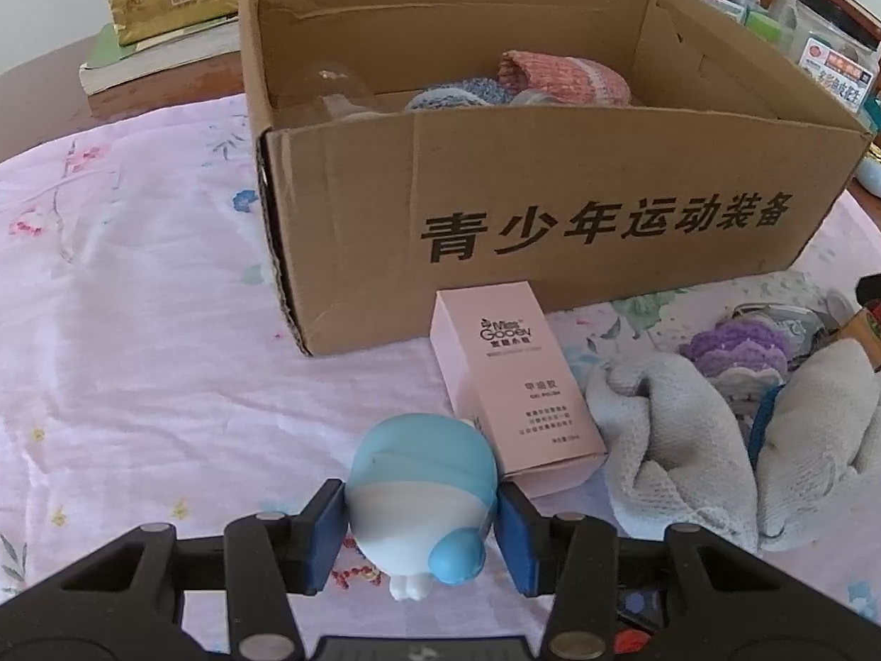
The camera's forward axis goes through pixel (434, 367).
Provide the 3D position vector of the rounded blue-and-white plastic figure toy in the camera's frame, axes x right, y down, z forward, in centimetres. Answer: (0.0, 2.9, 12.9)
